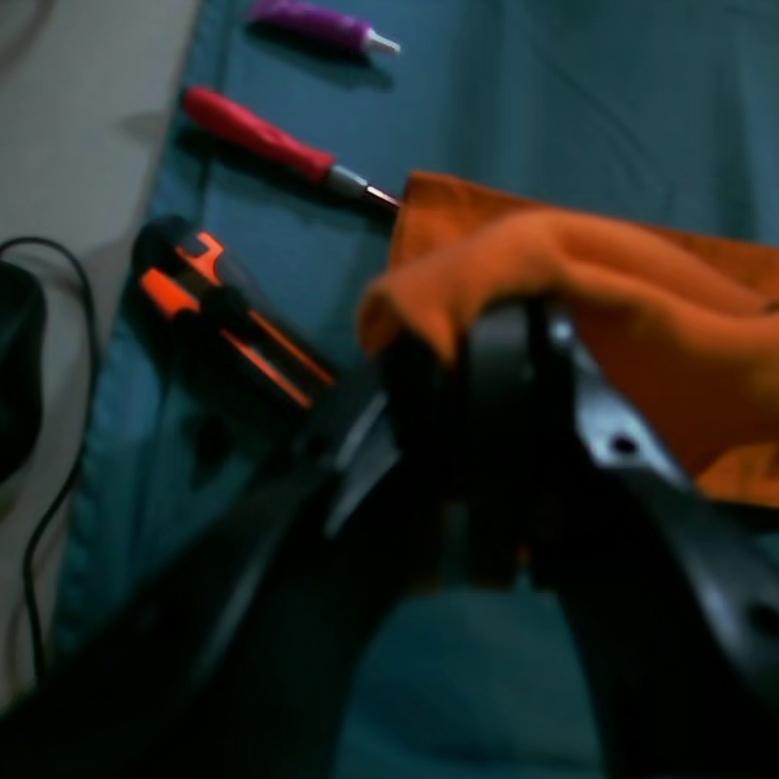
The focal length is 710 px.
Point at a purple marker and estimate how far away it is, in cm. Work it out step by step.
Position in the image: (285, 13)
Edge pixels: (254, 4), (399, 50)
Size in pixels = √((399 - 254)² + (50 - 4)²) = 152 px
Actual size ≈ 8.4 cm
Depth = focal length · actual size / size in pixels = 710 · 8.4 / 152 = 39.2 cm
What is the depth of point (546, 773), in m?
0.265
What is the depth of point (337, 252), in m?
0.344
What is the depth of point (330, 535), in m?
0.079
